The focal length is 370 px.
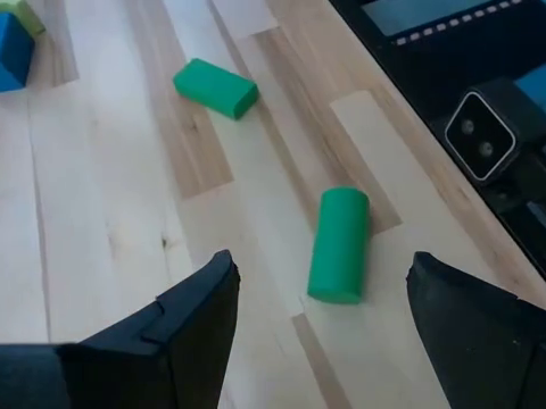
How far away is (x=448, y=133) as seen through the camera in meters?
0.232

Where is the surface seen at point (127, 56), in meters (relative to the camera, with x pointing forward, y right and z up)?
(0.323, -0.125, 0.129)

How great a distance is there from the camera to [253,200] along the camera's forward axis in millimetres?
244

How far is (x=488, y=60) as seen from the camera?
28.7 cm

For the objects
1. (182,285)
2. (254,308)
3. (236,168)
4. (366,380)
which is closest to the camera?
(182,285)

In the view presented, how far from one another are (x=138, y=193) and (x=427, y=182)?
19.4 centimetres

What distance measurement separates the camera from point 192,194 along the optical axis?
251 millimetres

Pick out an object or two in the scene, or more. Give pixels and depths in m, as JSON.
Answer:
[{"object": "cylinder", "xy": [338, 245], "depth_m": 0.196}]

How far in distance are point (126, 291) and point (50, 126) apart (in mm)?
158

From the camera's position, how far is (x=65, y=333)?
214 mm

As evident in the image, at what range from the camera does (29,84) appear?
0.318m

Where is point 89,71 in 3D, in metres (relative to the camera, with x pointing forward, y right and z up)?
(0.319, -0.156, 0.114)

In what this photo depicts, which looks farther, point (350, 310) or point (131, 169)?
point (131, 169)

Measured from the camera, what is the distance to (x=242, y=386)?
19.2 cm

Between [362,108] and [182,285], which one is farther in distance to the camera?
[362,108]

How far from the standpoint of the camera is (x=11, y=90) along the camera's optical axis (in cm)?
31.5

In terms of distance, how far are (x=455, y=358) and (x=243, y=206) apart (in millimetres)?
178

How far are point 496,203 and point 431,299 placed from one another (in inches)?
6.69
